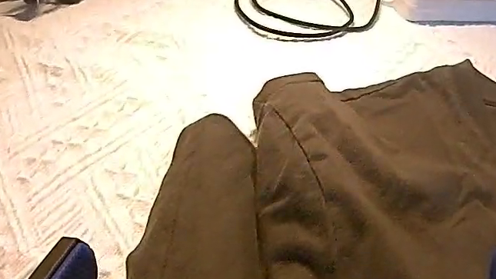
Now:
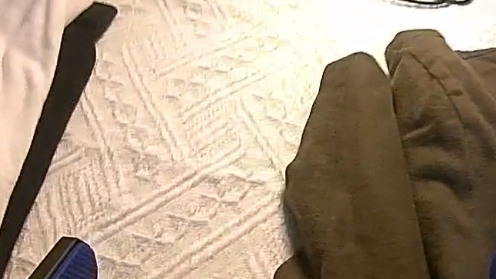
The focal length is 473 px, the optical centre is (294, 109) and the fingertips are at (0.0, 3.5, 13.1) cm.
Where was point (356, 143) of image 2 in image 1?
[196, 230]
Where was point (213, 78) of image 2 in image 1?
[65, 154]
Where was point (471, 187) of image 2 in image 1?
[334, 270]
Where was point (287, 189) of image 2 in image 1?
out of view
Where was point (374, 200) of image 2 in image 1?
out of view
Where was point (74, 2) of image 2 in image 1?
out of view
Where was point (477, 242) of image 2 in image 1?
out of view
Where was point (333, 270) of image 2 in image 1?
out of view
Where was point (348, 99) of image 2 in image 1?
[195, 174]
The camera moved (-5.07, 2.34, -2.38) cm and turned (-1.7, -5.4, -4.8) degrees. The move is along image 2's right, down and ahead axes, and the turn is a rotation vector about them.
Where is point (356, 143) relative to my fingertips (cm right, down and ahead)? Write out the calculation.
Same point in image 1: (196, 230)
Lens distortion: small
Corrected for the turn = (196, 230) rotated by (1.7, 5.4, 4.8) degrees = (233, 207)
Parallax in x = 233 - 356 = -123 px
Pixels from centre = 233 - 294 = -61 px
Depth = (focal length × move right - pixels from centre × move ahead) / parallax = (473 × (-5.07) - (-61) × (-2.38)) / (-123) = (-2398.11 - 145.18) / (-123) = -2543.29 / (-123) = 20.7 cm
Right of the camera = (x - centre x) × depth / focal length = (356 - 294) × 20.7 / 473 = 2.7 cm
Down from the camera = (y - centre y) × depth / focal length = (143 - 109) × 20.7 / 473 = 1.5 cm
Offset = (right, down, depth) - fingertips = (2.7, 1.5, 20.7) - (0.0, 3.5, 13.1) = (2.7, -2.0, 7.6) cm
Is that point where the fingertips would close? no
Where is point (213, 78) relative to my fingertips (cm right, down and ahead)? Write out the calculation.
Same point in image 1: (65, 154)
Lens distortion: too large to triangulate
Estimated depth ≈ 24.7 cm
Right of the camera = (x - centre x) × depth / focal length = (213 - 294) × 24.7 / 473 = -4.2 cm
Down from the camera = (y - centre y) × depth / focal length = (78 - 109) × 24.7 / 473 = -1.6 cm
Offset = (right, down, depth) - fingertips = (-4.2, -1.6, 24.7) - (0.0, 3.5, 13.1) = (-4.2, -5.1, 11.6) cm
Is that point where the fingertips would close? no
